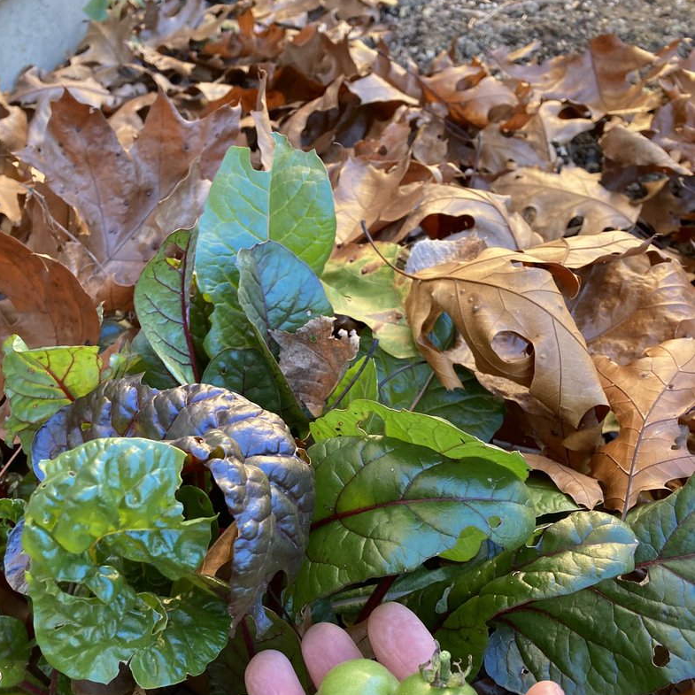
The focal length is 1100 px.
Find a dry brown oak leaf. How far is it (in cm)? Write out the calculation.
Pixel: (133, 175)
Endpoints: (52, 189), (237, 140)
Size in pixels = √((237 − 52)² + (189 − 140)²) = 191 px
Actual size ≈ 8.4 cm
Depth = focal length × actual size ÷ size in pixels = 1100 × 8.4 ÷ 191 = 48.4 cm
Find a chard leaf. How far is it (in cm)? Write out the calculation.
Pixel: (226, 456)
Endpoints: (98, 388), (306, 535)
Size in pixels = √((306 − 98)² + (535 − 388)²) = 255 px
Actual size ≈ 7.1 cm
Depth = focal length × actual size ÷ size in pixels = 1100 × 7.1 ÷ 255 = 30.6 cm
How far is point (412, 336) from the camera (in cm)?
39.4
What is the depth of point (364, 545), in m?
0.320
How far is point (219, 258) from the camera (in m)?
0.384
